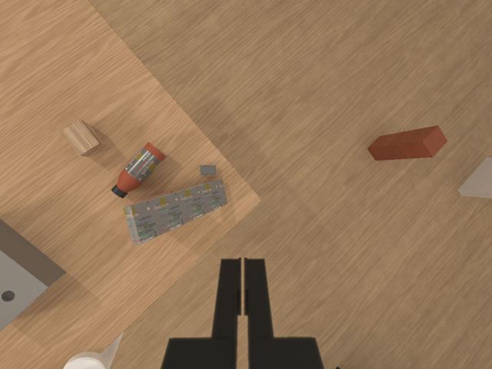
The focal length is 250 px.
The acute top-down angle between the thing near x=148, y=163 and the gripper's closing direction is 50°.
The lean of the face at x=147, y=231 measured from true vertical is 44°.
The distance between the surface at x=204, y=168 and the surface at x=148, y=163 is 4.7 in.
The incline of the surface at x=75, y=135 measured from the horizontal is 0°.
